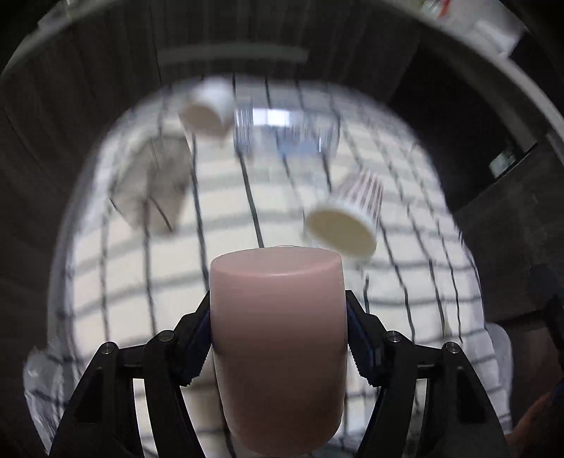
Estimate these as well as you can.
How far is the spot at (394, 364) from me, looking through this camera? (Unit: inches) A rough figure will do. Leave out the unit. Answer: 2
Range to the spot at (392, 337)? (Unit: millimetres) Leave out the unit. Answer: 70
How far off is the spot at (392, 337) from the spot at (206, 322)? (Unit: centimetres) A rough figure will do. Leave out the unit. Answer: 8
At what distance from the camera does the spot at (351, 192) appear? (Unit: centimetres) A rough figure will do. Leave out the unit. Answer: 19
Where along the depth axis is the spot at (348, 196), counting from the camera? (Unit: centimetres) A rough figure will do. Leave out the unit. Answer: 18
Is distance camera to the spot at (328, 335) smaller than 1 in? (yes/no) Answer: No.
